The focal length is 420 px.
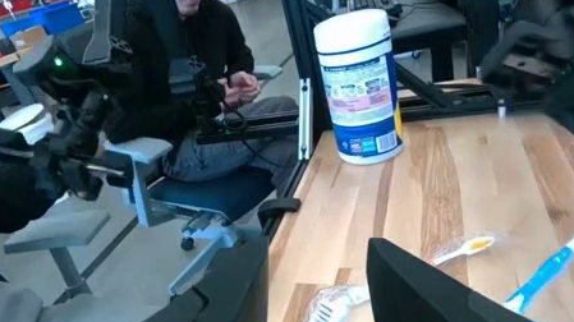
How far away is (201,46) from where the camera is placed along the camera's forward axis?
133.7 cm

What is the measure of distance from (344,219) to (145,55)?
0.904 metres

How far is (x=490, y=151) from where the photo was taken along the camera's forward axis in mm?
603

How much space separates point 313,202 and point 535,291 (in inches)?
11.65

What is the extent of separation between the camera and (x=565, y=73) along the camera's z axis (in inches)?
13.34

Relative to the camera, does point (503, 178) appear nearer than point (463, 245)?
No

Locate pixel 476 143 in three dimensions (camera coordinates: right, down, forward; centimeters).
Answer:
(28.4, -2.5, 63.1)

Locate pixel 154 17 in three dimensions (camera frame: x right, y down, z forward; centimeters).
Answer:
(-25.1, -27.0, 78.8)

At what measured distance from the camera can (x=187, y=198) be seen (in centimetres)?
143.1

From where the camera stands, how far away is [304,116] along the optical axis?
0.749 m

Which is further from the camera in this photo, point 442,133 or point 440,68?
point 440,68

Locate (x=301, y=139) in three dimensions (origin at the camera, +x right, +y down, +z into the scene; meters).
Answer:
(0.024, -0.037, 0.741)

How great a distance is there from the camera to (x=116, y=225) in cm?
241.0

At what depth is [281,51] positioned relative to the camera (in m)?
4.378

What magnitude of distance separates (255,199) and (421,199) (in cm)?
93.1

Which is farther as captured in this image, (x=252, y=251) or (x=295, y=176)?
(x=295, y=176)

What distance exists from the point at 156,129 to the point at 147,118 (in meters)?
0.045

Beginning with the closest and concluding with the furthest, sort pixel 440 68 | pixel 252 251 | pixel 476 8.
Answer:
pixel 252 251 < pixel 476 8 < pixel 440 68

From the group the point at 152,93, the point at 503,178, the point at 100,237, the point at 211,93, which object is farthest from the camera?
the point at 100,237

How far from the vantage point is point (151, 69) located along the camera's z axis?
1.224 meters

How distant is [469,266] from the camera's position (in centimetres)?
42.1

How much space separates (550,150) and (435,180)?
16.1cm

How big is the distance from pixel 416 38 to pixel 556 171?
66.1 cm
